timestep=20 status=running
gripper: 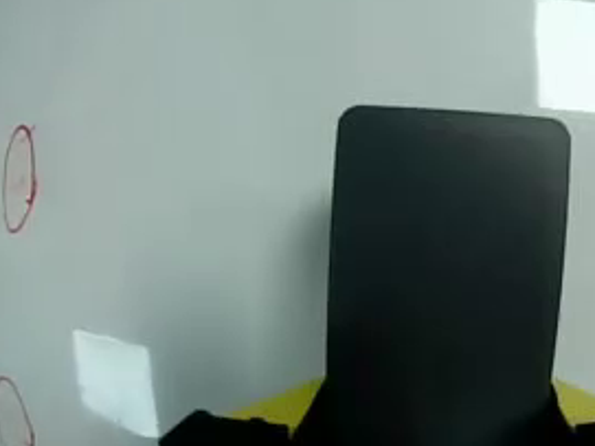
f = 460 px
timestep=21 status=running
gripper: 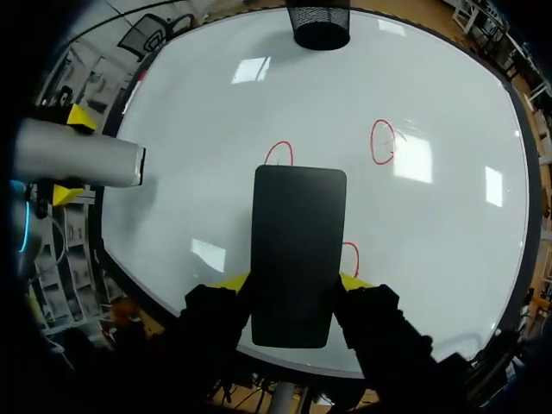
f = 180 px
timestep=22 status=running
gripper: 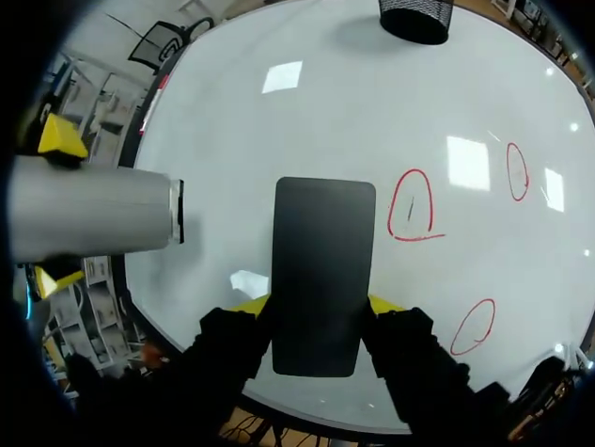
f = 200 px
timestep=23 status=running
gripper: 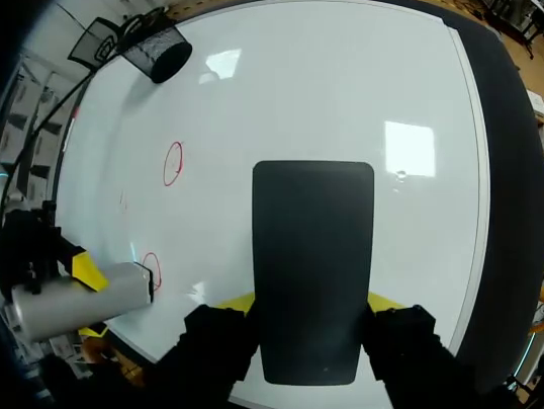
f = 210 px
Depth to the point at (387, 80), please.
~17.0 centimeters

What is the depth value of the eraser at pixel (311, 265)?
~8.2 centimeters

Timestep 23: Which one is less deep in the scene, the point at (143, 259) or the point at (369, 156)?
the point at (369, 156)

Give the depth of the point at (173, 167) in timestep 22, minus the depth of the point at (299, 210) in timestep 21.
12.0 centimeters

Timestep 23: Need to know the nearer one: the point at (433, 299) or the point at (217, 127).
the point at (433, 299)

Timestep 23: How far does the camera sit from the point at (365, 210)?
~7.8 centimeters

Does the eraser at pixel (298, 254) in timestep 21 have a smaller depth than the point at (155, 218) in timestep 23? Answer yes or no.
yes

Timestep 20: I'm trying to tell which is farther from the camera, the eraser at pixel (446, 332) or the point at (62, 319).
the point at (62, 319)

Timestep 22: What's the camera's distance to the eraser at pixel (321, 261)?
~8.5 centimeters

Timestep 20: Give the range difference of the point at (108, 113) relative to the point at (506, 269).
~10.7 centimeters

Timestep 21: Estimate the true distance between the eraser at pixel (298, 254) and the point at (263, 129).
~14.9 centimeters

